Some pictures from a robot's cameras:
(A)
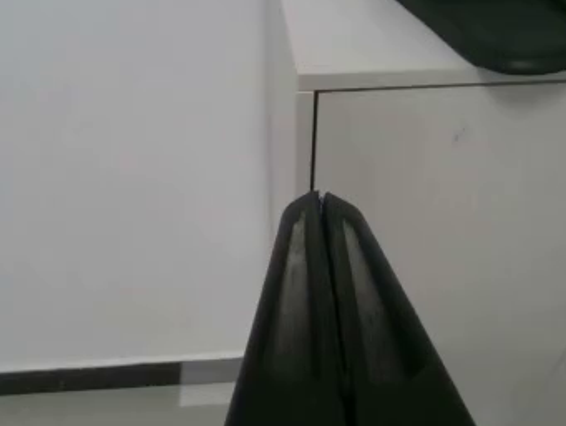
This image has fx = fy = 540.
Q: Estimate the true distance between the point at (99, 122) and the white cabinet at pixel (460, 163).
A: 47.2 cm.
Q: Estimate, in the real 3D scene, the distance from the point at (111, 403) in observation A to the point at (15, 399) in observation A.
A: 18.7 cm.
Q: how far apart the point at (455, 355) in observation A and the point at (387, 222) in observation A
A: 21.3 cm.
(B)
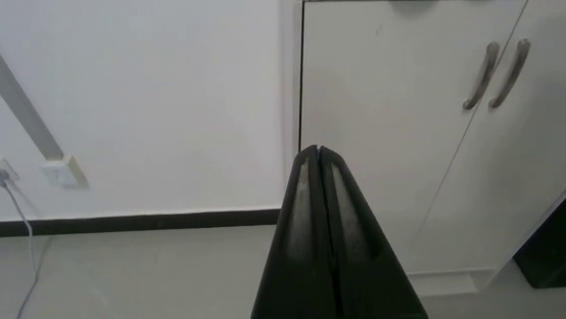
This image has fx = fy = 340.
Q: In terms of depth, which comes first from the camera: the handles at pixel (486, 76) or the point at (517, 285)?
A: The handles at pixel (486, 76).
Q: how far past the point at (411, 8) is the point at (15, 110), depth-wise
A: 37.7 cm.
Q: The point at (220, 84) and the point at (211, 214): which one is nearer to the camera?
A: The point at (220, 84).
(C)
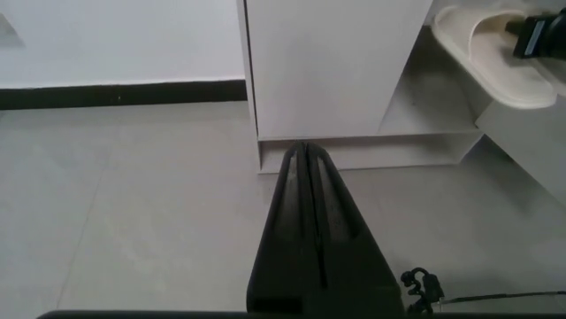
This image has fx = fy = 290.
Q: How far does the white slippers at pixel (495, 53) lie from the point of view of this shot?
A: 39.8 cm.
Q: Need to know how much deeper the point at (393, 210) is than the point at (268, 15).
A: 30.3 cm.
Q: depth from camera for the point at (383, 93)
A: 55.7 cm.
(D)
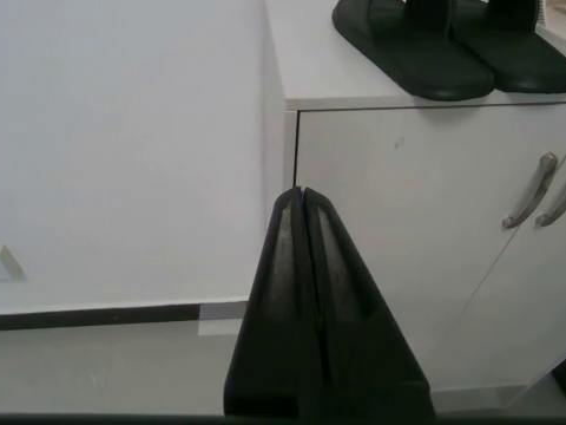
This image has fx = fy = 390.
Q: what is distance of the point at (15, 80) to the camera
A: 57.7 cm.
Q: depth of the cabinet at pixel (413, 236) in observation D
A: 44.2 cm.
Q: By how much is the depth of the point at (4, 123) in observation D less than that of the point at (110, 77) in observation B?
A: 14.2 cm.
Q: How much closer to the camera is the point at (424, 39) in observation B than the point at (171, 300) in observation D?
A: 56.7 cm.
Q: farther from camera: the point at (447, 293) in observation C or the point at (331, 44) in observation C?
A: The point at (447, 293) in observation C.
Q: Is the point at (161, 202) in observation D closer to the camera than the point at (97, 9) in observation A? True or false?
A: False.
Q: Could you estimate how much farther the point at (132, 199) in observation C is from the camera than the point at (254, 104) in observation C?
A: 16.8 cm.
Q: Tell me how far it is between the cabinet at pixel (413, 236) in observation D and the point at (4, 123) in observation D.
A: 66.5 cm.
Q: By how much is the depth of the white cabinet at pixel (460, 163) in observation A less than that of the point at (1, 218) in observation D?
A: 38.5 cm.
